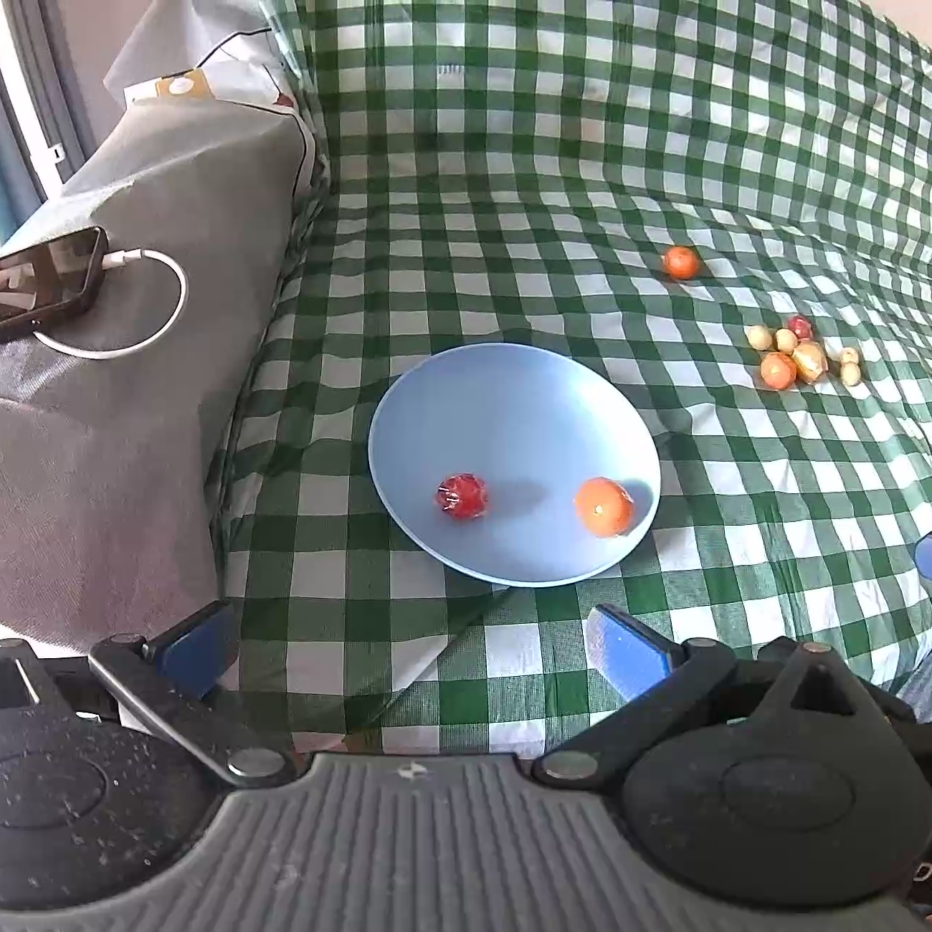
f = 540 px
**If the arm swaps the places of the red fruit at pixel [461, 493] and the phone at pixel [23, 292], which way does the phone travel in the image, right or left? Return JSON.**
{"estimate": "right"}

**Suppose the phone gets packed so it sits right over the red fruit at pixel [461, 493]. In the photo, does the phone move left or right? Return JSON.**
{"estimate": "right"}

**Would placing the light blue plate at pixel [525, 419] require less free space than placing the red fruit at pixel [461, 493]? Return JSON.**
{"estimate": "no"}

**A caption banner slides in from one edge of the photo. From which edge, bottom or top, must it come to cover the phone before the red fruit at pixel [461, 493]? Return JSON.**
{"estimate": "top"}

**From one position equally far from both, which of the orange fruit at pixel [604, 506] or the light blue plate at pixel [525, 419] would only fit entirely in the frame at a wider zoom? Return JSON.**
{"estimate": "the light blue plate"}

